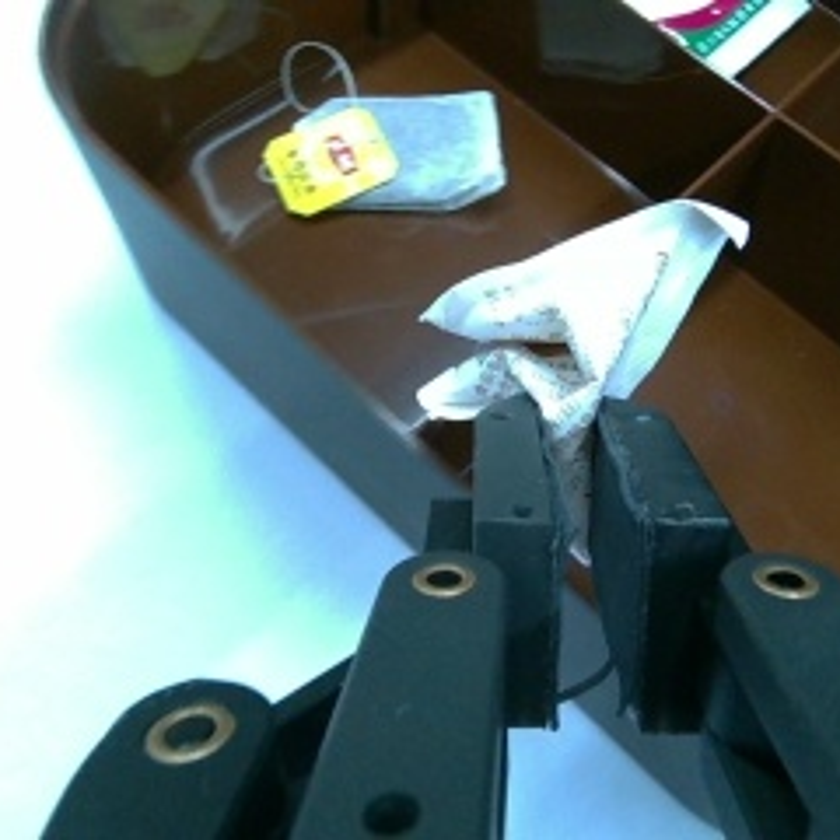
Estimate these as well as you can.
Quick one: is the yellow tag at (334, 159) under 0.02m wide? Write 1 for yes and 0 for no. 0
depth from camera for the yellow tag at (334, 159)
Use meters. 0.209
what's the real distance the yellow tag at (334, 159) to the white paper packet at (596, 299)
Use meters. 0.132
